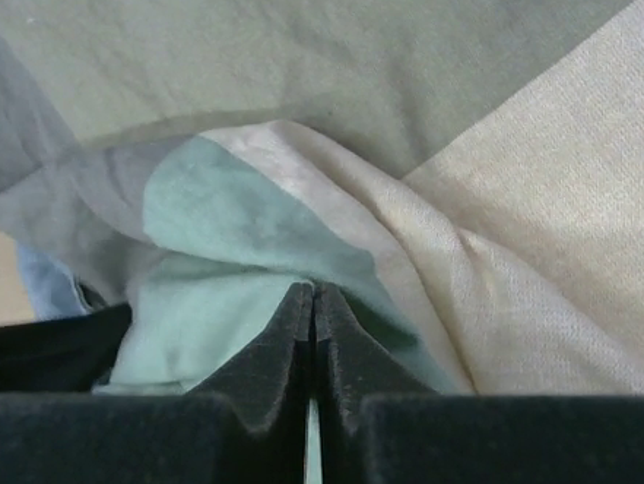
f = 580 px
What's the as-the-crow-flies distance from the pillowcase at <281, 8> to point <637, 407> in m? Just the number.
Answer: 0.219
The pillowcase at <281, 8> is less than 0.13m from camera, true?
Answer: No
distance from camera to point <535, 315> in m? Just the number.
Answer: 0.179
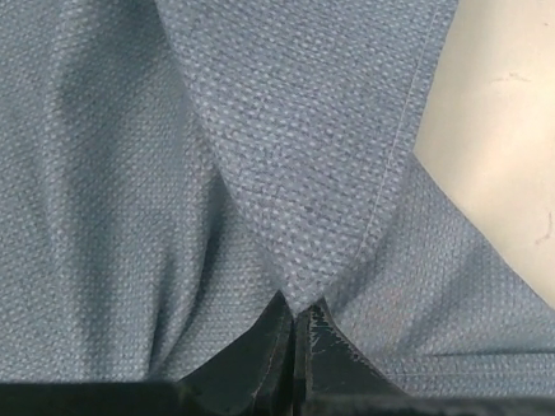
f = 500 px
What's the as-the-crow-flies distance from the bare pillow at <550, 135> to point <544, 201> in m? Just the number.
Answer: 0.027
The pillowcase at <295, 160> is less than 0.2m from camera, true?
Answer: Yes
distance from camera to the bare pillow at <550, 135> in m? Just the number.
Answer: 0.191
